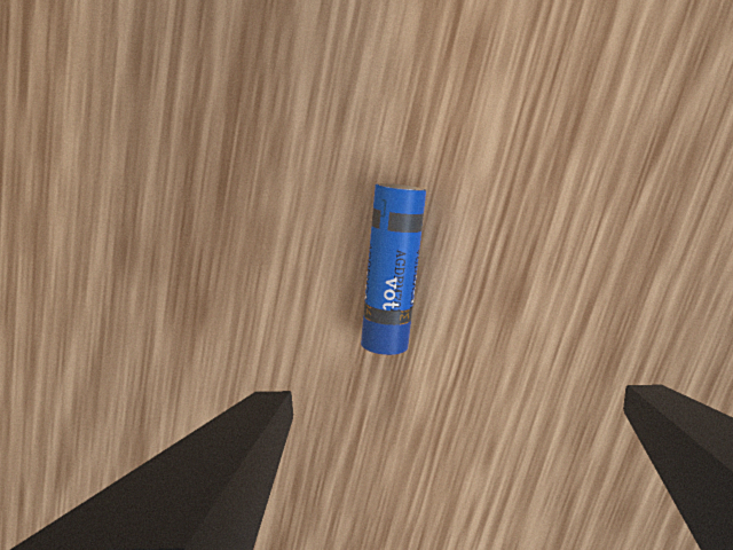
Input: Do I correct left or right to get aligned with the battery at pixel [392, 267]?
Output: Left.
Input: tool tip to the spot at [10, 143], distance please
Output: 21.8 cm.
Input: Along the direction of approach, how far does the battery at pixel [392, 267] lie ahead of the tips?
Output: 9.4 cm.
